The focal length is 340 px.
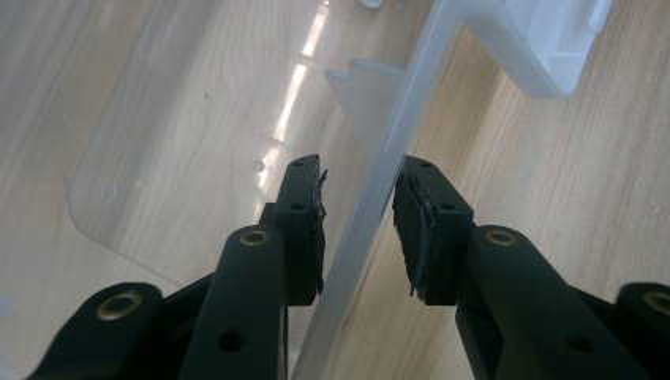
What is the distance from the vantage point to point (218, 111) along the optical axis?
0.607ft

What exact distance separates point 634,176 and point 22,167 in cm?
32.1

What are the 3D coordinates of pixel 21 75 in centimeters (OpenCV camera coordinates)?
(-19.8, -7.2, 21.5)

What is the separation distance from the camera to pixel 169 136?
18.8cm

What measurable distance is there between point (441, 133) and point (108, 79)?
0.634 feet

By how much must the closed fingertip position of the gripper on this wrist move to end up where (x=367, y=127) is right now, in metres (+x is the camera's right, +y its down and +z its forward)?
(0.006, -0.032, 0.054)

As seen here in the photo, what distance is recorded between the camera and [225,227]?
175 millimetres

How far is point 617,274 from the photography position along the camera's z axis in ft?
0.456

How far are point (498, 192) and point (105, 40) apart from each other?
0.781 ft

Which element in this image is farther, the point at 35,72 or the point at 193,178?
the point at 35,72

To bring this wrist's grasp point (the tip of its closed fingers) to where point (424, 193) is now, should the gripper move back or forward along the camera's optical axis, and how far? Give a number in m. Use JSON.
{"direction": "back", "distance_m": 0.027}

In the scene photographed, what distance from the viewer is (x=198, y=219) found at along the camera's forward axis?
0.584 feet

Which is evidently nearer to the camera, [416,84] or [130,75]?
[416,84]

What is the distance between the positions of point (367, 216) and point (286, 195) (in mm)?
23

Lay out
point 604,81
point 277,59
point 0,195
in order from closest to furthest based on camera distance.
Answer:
point 604,81
point 277,59
point 0,195

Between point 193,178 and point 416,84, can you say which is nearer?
point 416,84

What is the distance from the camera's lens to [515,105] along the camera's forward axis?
156 mm

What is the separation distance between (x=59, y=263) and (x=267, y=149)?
0.452ft

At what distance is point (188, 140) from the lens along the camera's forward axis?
0.186m

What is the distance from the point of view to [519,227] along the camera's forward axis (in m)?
0.149

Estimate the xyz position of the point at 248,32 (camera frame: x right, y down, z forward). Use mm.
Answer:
(-48, -87, 189)

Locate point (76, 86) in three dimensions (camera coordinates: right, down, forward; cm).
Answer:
(-15.6, -6.3, 20.6)

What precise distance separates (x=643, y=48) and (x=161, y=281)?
25.2 centimetres

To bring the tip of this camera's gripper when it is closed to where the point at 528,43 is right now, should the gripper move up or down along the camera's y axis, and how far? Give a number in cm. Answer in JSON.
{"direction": "up", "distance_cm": 3.9}

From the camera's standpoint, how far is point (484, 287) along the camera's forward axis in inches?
2.58

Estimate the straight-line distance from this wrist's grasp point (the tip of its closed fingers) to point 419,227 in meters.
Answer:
0.032

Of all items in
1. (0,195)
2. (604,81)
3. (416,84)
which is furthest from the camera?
(0,195)
